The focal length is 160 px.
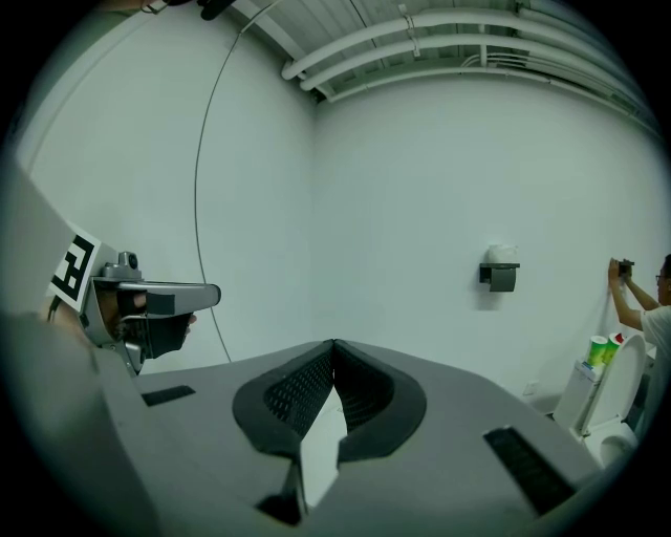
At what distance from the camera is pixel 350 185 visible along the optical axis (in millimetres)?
1014

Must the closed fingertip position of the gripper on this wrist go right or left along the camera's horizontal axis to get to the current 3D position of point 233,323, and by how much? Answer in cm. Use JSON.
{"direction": "left", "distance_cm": 45.2}

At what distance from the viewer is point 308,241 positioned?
109.1 centimetres

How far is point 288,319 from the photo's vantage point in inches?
35.92

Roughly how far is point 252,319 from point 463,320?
1.092 meters

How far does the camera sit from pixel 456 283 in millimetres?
716

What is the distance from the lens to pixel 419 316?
2.666 ft

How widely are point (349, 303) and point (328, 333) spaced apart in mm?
299

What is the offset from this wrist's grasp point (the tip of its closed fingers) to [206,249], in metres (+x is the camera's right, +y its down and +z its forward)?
(-0.505, -0.116, 0.409)

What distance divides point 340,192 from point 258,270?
2.453 feet

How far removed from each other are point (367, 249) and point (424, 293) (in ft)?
1.378

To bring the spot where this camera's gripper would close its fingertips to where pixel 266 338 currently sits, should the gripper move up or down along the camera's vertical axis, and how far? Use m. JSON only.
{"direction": "down", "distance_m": 0.336}

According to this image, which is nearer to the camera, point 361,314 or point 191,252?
point 191,252

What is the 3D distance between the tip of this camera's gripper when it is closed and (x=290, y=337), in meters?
0.942

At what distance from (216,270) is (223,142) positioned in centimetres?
58.6

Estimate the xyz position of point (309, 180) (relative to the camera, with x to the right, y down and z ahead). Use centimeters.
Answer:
(-20.2, -63.2, 109.6)

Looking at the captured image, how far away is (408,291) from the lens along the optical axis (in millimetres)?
847

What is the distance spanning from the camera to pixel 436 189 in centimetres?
75.0

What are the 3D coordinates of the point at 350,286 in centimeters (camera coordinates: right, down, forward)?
(9.2, 14.2, 102.7)

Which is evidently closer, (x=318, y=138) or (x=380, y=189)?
(x=380, y=189)

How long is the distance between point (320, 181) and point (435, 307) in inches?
45.88

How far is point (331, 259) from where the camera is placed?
43.11 inches

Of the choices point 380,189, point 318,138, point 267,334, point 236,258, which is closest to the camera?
point 236,258

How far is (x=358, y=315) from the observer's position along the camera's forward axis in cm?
100.2

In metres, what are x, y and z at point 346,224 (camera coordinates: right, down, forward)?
(0.065, -0.269, 1.036)

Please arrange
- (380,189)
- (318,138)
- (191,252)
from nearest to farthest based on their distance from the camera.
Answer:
(191,252) < (380,189) < (318,138)

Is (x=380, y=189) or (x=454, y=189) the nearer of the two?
(x=454, y=189)
